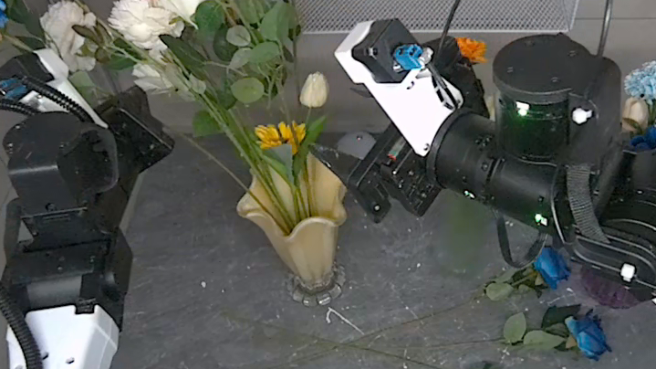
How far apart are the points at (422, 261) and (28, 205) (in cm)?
63.9
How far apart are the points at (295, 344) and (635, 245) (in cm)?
68.3
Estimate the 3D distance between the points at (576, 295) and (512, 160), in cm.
66.5
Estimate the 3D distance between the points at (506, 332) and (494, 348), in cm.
3.1
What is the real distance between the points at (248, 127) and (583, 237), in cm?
57.1
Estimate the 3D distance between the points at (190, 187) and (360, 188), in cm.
78.1
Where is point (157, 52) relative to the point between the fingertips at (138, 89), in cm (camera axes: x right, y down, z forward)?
0.0, -4.9, 5.3
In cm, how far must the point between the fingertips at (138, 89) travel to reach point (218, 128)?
12.1
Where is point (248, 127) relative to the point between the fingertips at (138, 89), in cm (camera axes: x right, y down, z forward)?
7.8, 2.6, 15.9
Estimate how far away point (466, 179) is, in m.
0.449
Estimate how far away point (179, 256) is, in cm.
106.1
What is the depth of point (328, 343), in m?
0.964
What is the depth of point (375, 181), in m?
0.472
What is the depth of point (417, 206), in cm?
49.1
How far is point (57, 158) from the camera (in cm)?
49.3
